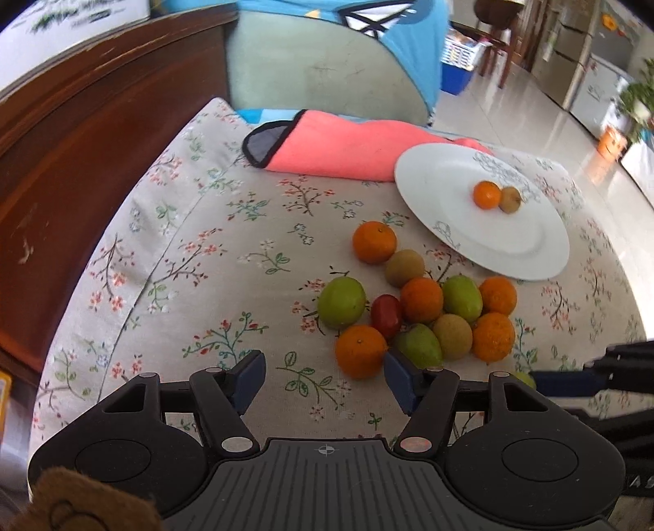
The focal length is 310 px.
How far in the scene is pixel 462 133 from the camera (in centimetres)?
112.2

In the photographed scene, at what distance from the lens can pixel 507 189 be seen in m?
0.268

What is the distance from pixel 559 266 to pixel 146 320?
0.356 m

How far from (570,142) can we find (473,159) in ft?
6.547

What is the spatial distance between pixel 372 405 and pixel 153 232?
0.220m

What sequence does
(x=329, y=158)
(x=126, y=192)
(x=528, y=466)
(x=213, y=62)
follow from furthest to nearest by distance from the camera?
(x=213, y=62) > (x=329, y=158) > (x=126, y=192) > (x=528, y=466)

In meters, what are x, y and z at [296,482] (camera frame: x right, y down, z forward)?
(-0.006, 0.037, 0.048)

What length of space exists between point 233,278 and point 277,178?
128 mm

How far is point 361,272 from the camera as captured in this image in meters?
0.226

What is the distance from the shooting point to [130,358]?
177 millimetres

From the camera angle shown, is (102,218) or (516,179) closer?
(102,218)

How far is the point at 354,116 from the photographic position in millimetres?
421

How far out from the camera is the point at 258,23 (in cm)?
30.9

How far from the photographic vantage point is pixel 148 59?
190mm

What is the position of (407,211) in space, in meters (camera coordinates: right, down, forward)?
(0.074, -0.066, 0.271)

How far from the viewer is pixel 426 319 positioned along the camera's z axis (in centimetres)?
19.0

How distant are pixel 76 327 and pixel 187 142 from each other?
215 mm

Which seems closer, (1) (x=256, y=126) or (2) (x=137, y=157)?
(2) (x=137, y=157)

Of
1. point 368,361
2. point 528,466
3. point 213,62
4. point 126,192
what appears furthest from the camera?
point 213,62

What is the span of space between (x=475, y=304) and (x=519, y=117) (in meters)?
1.970

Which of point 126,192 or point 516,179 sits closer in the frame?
point 126,192

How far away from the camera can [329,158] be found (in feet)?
0.935

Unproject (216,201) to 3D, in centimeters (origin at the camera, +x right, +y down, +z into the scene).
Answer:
(-10.7, -7.8, 27.2)
